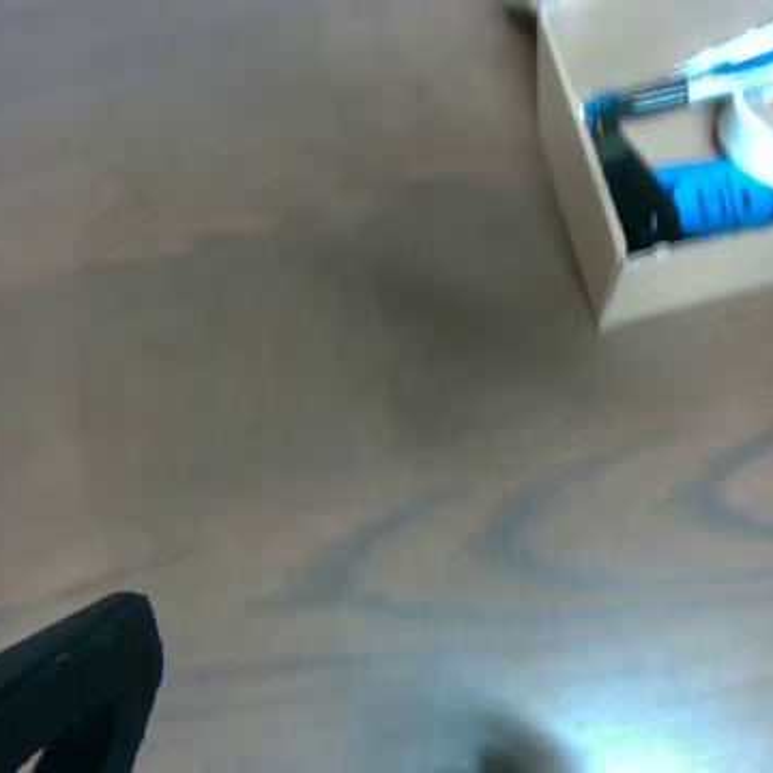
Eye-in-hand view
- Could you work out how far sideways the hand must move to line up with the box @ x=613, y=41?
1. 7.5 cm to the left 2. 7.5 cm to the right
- 2
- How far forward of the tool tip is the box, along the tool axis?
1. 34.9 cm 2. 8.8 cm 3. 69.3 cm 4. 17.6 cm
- 1
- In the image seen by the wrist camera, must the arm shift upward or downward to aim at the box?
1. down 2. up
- 2
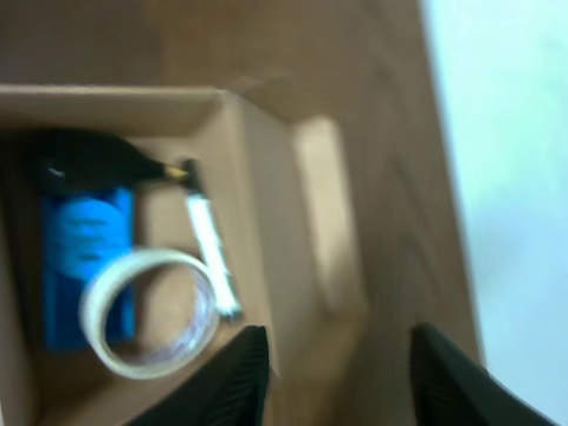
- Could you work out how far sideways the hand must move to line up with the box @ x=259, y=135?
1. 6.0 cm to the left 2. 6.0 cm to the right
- 1
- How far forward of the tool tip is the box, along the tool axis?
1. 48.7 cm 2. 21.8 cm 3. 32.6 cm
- 2
